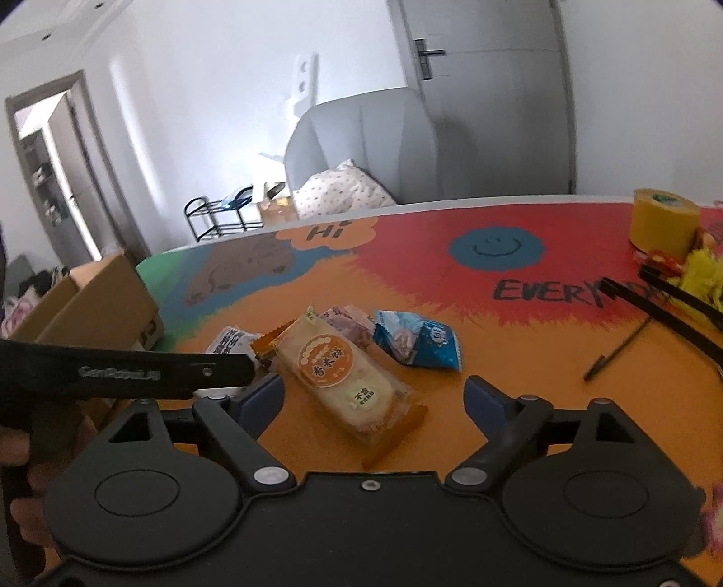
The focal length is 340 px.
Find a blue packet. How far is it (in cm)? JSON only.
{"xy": [418, 341], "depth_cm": 19.9}
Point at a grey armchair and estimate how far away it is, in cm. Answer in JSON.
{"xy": [385, 129], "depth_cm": 89.0}
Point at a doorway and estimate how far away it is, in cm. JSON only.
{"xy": [485, 66], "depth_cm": 133.5}
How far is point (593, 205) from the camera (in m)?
0.350
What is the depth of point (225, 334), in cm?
23.9
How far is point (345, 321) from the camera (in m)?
0.231
